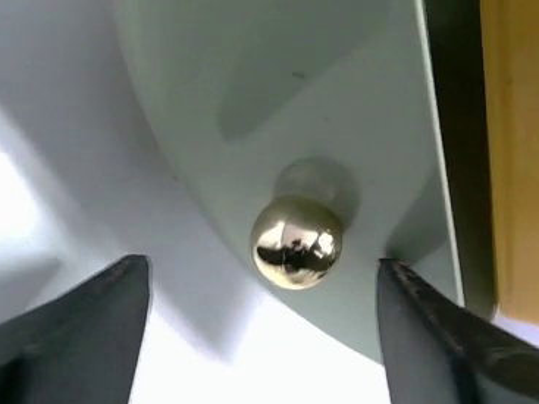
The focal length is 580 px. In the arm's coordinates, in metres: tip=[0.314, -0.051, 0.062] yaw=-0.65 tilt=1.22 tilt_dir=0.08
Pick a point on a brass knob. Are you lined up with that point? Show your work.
Brass knob: pixel (297, 235)
Spot straight below the gripper: (260, 270)
Error right in the image ≈ -0.001 m
Error up in the image ≈ 0.011 m
Image right, in the arm's axes = (cos(yaw), sin(yaw)) = (cos(-0.65), sin(-0.65)) = (0.796, -0.605)
Image up, in the arm's axes = (-sin(yaw), cos(yaw)) = (0.605, 0.796)
Move = error right × image right + error up × image up = -0.001 × (0.796, -0.605) + 0.011 × (0.605, 0.796) = (0.006, 0.009) m
New position = tip + move = (0.314, -0.051) + (0.006, 0.009) = (0.320, -0.042) m
Length of the move = √(0.006² + 0.009²) = 0.011 m
Lined up (within 0.02 m)? 0.011 < 0.02, so yes
